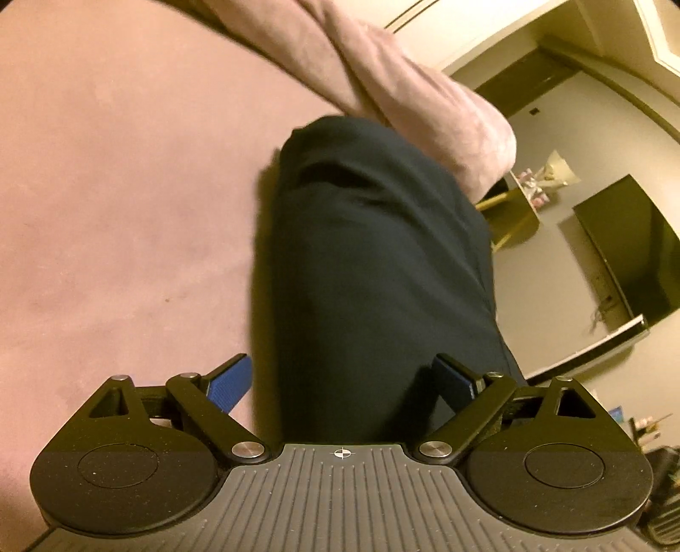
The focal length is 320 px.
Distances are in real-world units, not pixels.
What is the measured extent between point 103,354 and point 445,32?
2240 mm

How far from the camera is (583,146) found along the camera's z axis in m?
1.79

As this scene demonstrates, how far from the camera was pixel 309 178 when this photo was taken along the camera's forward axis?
0.672 feet

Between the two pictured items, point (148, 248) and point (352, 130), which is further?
point (352, 130)

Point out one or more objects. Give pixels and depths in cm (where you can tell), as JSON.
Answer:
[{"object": "television", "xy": [629, 259]}, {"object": "pink-purple bed", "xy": [106, 212], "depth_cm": 16.3}, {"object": "dark navy garment", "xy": [374, 263], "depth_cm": 15.9}]

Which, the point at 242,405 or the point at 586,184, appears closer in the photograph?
the point at 242,405

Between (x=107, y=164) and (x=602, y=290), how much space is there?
84.60 inches

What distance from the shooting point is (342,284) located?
0.511ft

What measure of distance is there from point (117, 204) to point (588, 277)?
216.3 centimetres

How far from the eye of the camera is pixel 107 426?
0.06 meters

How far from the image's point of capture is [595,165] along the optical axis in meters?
1.67

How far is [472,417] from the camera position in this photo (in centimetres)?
7.2

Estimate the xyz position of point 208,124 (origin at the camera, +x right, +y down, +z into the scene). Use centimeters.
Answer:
(-13.4, -15.8, 27.4)

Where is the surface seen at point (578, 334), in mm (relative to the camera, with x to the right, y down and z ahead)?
(1402, 317, 1462)

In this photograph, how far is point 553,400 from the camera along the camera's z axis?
70mm

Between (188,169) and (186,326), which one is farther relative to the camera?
(188,169)

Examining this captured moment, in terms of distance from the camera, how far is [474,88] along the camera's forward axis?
10.229 ft

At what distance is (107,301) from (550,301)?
2.13m
